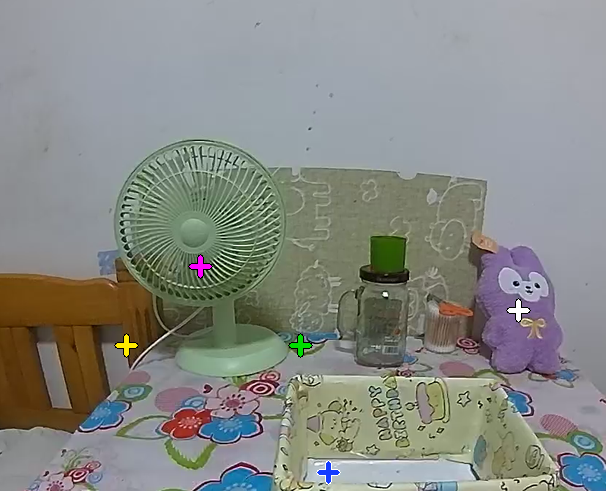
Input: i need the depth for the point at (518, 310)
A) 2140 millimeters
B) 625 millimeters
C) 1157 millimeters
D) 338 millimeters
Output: B) 625 millimeters
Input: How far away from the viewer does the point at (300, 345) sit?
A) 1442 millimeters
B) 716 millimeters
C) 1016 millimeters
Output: B) 716 millimeters
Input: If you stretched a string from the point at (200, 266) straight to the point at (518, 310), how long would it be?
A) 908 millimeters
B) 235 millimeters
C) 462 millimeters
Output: C) 462 millimeters
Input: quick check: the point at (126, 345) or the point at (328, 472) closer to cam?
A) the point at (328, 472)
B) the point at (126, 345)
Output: A) the point at (328, 472)
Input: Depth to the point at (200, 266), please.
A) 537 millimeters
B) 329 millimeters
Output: A) 537 millimeters
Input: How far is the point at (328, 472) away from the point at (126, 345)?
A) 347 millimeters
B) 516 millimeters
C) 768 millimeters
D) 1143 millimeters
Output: B) 516 millimeters
